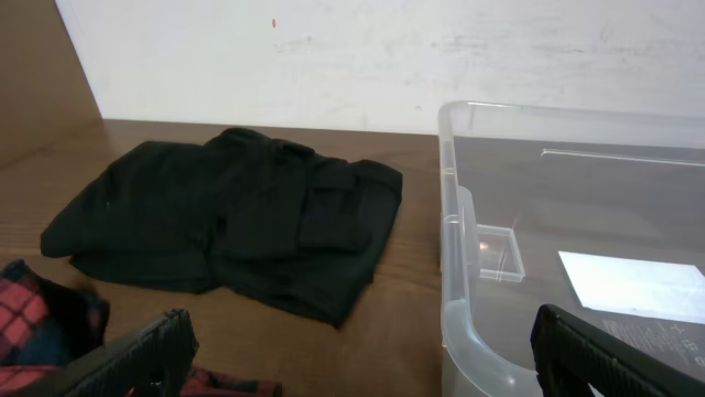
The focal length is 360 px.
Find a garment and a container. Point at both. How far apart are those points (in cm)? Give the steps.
Garment: pixel (240, 213), depth: about 31.0 cm
Container: pixel (568, 181), depth: about 33.8 cm
Gap across the image: about 30.4 cm
Depth gap = 33.8 - 31.0 = 2.8 cm
Total distance = sqrt(gap across the image^2 + depth gap^2) = sqrt(30.4^2 + 2.8^2) = 30.5 cm
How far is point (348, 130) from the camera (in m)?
0.606
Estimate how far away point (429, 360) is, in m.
0.259
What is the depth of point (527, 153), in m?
0.325
